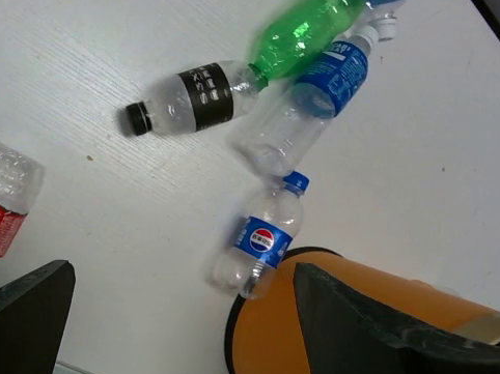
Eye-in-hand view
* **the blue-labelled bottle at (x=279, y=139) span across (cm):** 6
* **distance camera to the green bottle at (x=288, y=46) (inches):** 17
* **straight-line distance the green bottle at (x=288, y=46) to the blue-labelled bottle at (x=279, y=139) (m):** 0.10
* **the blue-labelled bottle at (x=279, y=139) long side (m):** 0.22
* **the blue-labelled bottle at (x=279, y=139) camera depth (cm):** 47
